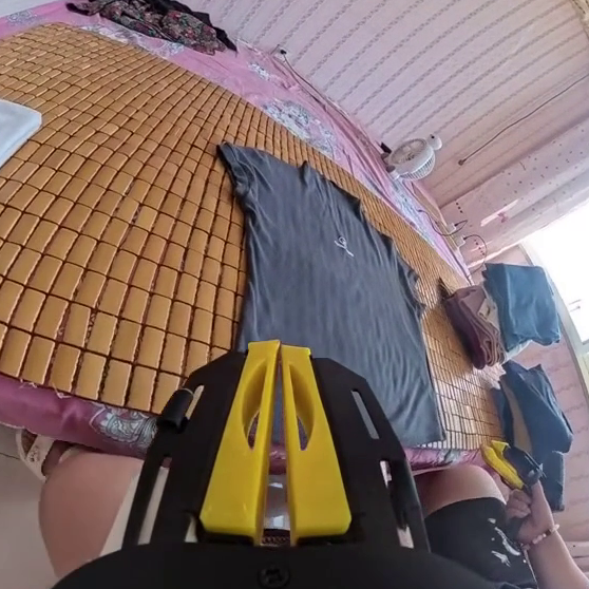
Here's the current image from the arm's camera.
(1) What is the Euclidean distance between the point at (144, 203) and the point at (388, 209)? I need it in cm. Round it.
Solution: Around 82 centimetres, point to point.
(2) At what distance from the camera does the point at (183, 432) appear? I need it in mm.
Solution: The point at (183, 432) sits about 74 millimetres away.
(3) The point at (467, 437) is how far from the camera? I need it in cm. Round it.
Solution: The depth is 55 centimetres.
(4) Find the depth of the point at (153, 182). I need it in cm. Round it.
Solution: About 33 centimetres.
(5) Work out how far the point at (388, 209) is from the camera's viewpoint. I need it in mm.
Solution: Depth: 951 millimetres.
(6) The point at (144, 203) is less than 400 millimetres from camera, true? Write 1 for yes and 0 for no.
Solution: 1
